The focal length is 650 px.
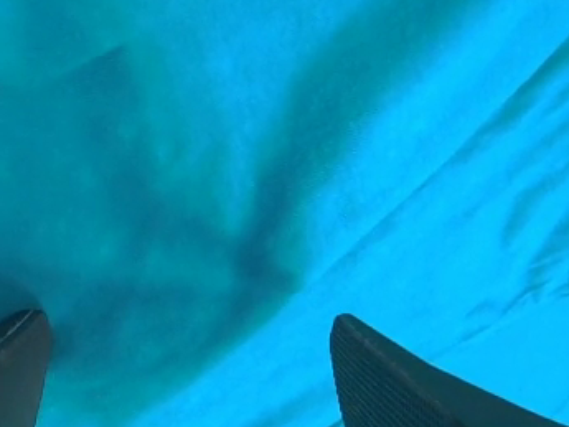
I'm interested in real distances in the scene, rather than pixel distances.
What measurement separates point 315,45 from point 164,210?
4.8 cm

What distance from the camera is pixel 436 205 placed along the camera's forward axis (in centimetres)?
19.2

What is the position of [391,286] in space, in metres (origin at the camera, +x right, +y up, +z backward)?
(0.032, -0.023, -0.206)

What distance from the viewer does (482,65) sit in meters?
0.16

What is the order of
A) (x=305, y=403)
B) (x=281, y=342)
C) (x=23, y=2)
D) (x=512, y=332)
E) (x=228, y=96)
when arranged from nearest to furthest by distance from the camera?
(x=23, y=2)
(x=228, y=96)
(x=281, y=342)
(x=305, y=403)
(x=512, y=332)

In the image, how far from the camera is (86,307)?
0.480 feet

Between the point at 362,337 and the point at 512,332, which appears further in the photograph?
the point at 512,332

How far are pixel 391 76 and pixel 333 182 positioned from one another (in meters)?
0.03

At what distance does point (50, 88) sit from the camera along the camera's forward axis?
11.6 centimetres

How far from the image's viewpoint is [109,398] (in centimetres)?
16.4

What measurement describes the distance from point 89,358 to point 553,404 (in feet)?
0.80

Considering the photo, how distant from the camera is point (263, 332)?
0.590 ft

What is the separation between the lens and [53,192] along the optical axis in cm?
12.8

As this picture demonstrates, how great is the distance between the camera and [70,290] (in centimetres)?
14.2

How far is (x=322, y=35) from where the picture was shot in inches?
5.49

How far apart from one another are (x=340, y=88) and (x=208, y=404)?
0.10 meters

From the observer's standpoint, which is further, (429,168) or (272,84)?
(429,168)

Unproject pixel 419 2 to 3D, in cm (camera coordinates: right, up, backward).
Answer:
(2.8, 4.4, -14.3)

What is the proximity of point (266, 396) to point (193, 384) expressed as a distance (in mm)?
35

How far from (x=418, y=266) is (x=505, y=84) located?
0.06 m

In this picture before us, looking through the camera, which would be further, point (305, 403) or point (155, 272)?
point (305, 403)

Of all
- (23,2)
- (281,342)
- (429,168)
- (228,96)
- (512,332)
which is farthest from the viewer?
(512,332)

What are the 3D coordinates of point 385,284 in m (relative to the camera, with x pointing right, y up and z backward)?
(0.030, -0.022, -0.203)
